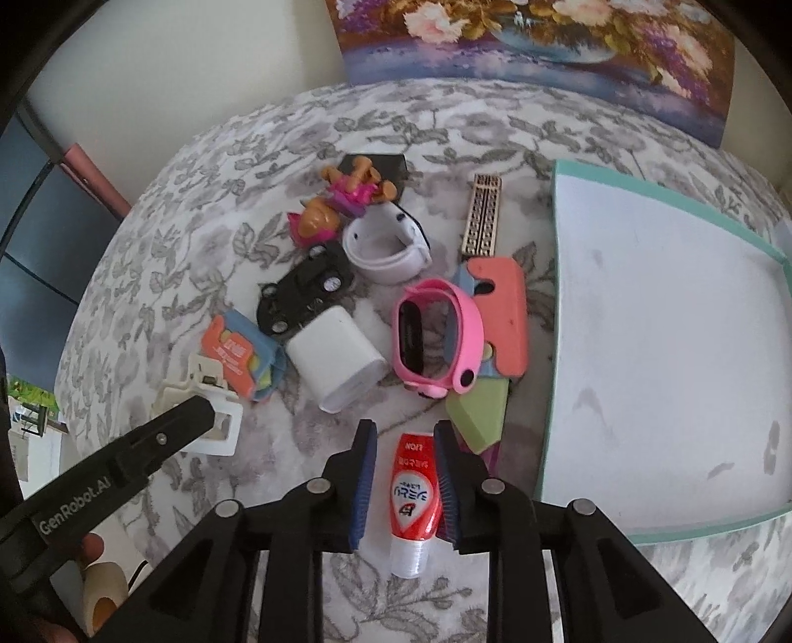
In the depth comparison of the watch seen at (386, 244) and the red tube seen at (416, 510), the closer one is the red tube.
A grasp on the watch seen at (386, 244) requires a jaw opening of about 4.6 cm.
